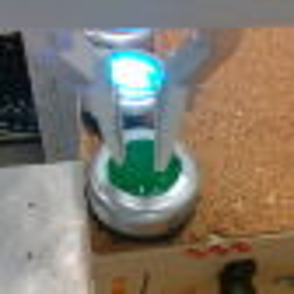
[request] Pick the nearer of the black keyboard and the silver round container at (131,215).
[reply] silver round container
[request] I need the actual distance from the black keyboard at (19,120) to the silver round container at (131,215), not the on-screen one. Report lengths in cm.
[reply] 200.0
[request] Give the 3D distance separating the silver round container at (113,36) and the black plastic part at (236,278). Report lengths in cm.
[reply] 21.3
